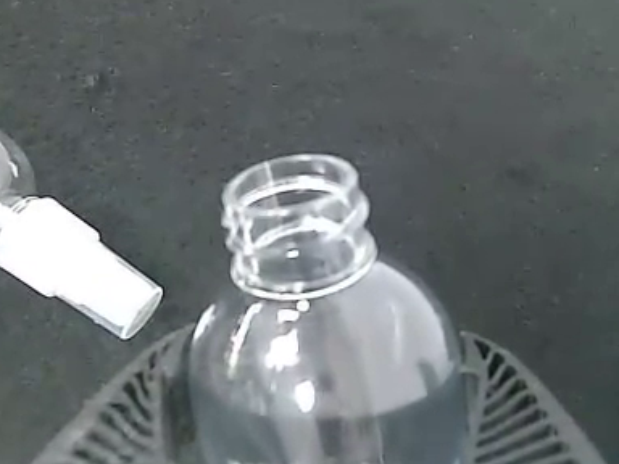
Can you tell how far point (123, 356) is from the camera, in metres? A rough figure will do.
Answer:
0.21 metres
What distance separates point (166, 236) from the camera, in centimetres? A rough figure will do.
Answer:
22 centimetres
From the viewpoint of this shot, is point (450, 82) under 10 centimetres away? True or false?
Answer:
false
